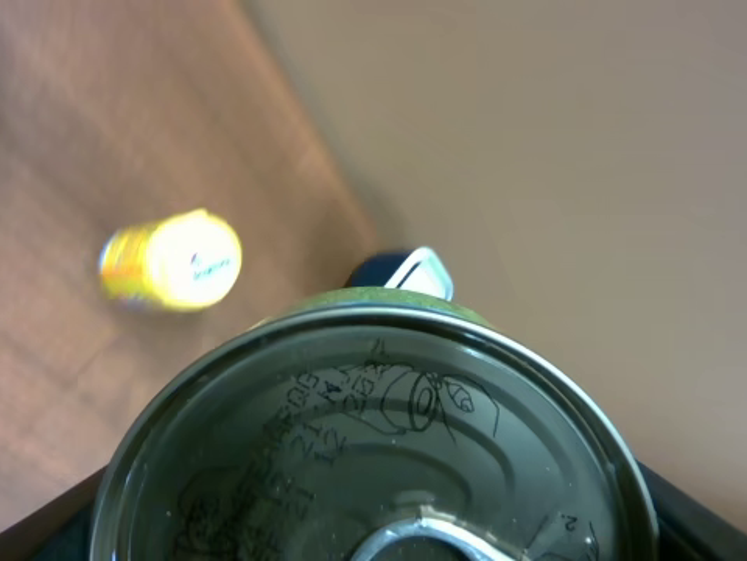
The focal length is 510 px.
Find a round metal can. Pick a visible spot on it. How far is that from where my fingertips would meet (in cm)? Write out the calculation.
Where the fingertips would meet: pixel (372, 460), depth: about 9.5 cm
Round metal can: pixel (371, 435), depth: about 6.9 cm
Ahead = object depth - fingertip depth = 6.9 - 9.5 = -2.6 cm
Right of the fingertips: about 0.0 cm
Down from the fingertips: about -1.3 cm
Distance = sqrt(ahead^2 + right^2 + down^2) = sqrt((-2.6)^2 + 0.0^2 + (-1.3)^2) = 2.9 cm
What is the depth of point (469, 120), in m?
0.466
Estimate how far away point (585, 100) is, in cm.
40.8
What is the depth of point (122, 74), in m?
0.370
